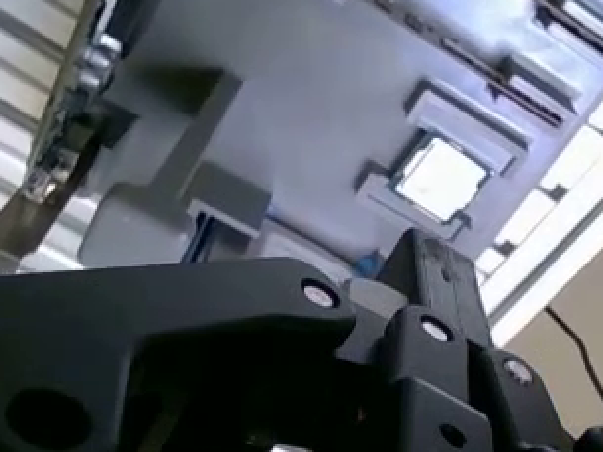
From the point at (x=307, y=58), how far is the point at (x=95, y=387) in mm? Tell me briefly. About 294 mm apart.
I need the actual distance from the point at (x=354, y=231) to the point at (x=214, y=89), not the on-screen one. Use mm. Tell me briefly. approx 100 mm
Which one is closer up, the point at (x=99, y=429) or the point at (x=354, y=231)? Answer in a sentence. The point at (x=99, y=429) is nearer.
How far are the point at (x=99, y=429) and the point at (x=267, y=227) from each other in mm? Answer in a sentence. It comes to 316 mm.
